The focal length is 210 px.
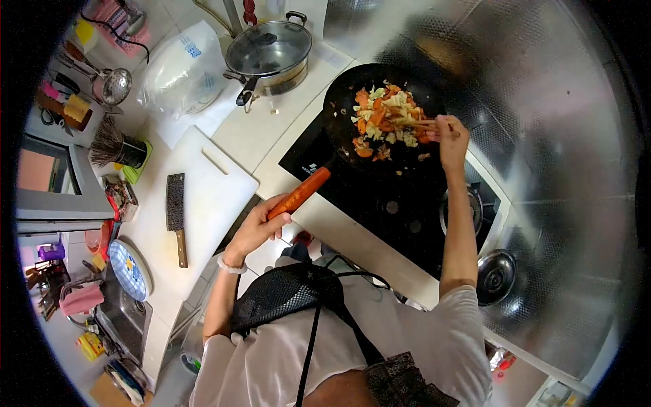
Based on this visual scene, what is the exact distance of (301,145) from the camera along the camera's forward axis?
555 mm

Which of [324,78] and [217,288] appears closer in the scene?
[217,288]

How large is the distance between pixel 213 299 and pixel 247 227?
6.13 inches

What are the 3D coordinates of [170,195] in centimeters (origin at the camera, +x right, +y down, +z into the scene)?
(-51.0, -2.8, 49.2)

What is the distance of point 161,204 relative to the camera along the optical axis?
1.602 ft

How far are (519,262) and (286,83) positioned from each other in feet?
3.08

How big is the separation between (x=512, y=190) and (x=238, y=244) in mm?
998

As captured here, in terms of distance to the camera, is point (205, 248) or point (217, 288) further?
point (205, 248)

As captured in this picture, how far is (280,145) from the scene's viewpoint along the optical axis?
550 mm

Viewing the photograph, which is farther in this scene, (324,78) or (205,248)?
(324,78)

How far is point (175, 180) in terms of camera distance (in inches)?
19.63

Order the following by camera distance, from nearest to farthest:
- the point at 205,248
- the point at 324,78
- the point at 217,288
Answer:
1. the point at 217,288
2. the point at 205,248
3. the point at 324,78

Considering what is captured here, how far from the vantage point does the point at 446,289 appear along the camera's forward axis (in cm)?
32.8

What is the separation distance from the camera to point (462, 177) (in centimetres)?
33.4

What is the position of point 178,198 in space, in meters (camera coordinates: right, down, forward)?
(-0.471, -0.018, 0.495)

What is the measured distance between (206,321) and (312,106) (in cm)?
60.5

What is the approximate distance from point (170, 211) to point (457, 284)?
75.9 cm

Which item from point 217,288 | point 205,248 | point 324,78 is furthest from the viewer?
point 324,78

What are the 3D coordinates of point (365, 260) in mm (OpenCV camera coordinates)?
(80, 153, 551)

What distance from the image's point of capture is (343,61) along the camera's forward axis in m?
0.59

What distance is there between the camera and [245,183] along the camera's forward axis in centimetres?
53.3

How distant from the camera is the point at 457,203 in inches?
13.18

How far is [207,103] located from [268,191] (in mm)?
342
